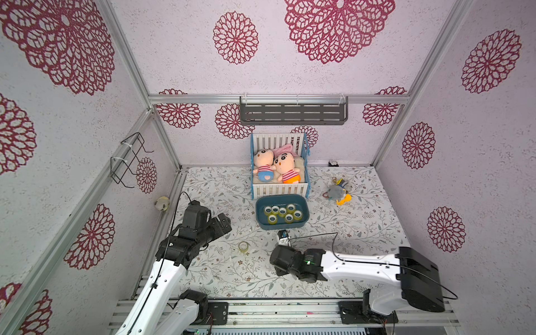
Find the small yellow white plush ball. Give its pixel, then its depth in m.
(162, 202), 1.047 m
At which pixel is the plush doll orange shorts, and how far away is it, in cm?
(284, 164), 104.2 cm
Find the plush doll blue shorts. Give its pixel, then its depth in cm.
(264, 160), 107.8 cm
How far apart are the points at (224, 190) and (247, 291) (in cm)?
52.2
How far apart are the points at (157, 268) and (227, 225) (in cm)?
25.2
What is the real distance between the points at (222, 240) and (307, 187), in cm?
47.9
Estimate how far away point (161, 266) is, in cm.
45.5
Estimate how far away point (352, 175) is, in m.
1.20
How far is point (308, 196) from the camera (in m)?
1.09
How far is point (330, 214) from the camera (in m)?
1.03
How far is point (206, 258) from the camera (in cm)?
89.4
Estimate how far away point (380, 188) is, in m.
1.14
